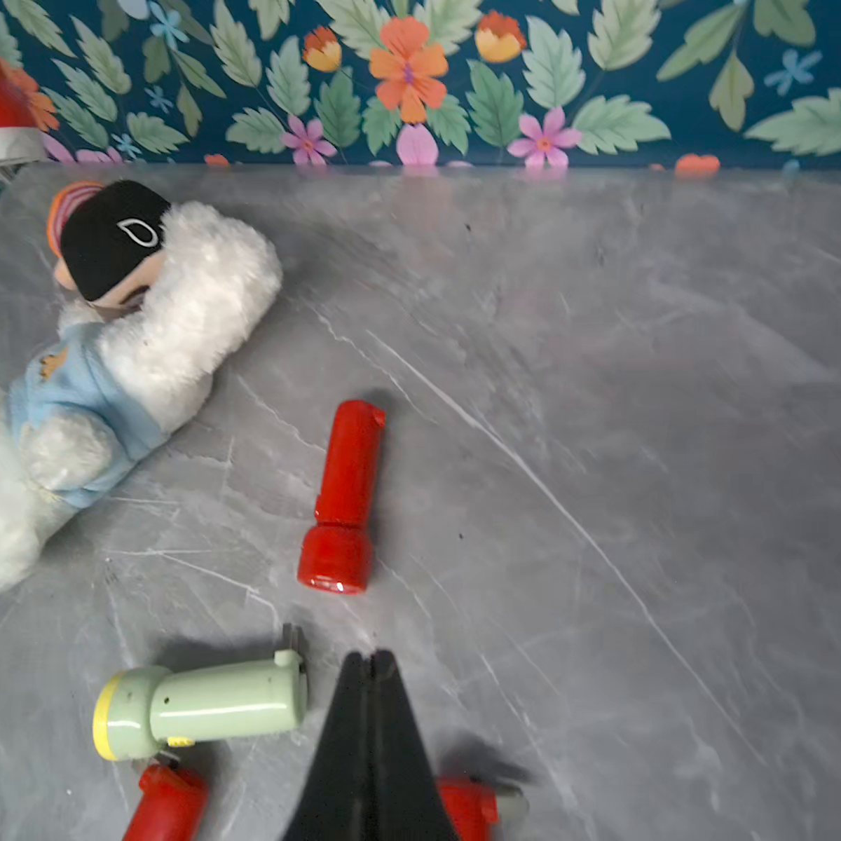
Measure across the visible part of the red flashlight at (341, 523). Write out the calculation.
True size ≈ 12.1 cm
Edges: (330, 590), (364, 402)
Size in pixels = √((364 − 330)² + (590 − 402)²) = 191 px
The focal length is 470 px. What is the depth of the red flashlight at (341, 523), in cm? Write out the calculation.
Depth = focal length × true size ÷ size in pixels = 470 × 12.1 ÷ 191 = 29.8 cm
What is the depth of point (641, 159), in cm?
41.1
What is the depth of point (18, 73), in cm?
55.4
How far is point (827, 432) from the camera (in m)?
0.292
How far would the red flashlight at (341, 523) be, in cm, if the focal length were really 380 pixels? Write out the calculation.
Depth = focal length × true size ÷ size in pixels = 380 × 12.1 ÷ 191 = 24.1 cm
